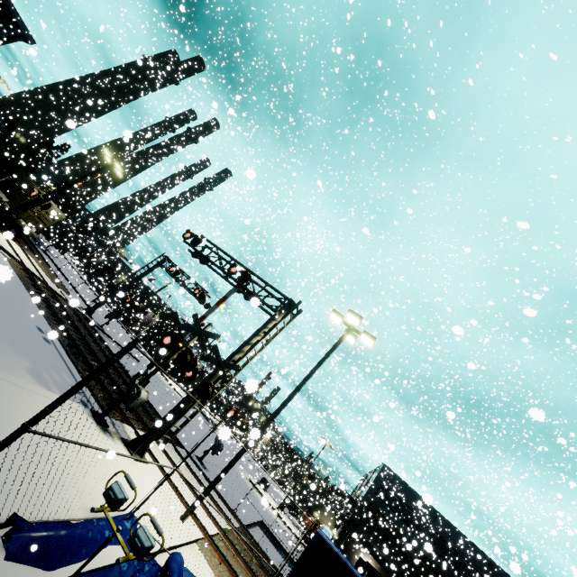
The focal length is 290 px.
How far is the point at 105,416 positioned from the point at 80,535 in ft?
19.8

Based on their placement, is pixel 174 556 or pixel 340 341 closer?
pixel 174 556

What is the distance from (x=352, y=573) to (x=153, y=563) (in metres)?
5.47

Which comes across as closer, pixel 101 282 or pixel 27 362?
pixel 27 362

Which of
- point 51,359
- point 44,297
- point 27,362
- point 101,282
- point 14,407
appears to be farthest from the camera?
point 101,282

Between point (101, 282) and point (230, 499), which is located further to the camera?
point (101, 282)

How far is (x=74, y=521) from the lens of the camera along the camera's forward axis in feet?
18.4

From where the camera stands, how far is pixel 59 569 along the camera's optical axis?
454 centimetres

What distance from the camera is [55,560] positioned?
4504 millimetres

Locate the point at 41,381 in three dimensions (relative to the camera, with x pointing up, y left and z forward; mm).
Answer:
(-3103, 8200, 9594)

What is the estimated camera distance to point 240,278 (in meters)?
14.6

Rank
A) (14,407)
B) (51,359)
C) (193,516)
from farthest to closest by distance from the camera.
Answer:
(51,359) → (193,516) → (14,407)

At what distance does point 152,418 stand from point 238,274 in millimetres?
11536

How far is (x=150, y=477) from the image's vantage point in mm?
10305

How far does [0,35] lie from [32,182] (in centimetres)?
2698

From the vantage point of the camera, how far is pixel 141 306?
56.1m

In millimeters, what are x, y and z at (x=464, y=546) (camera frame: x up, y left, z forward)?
(-34973, -23865, 39062)

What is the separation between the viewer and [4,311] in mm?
11508

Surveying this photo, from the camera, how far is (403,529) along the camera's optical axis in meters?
40.5

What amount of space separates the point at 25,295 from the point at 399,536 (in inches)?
2026

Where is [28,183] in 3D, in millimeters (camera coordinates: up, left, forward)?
(9130, 22609, 25078)

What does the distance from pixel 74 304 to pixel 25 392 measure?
413 centimetres

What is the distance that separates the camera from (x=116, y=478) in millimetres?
8258
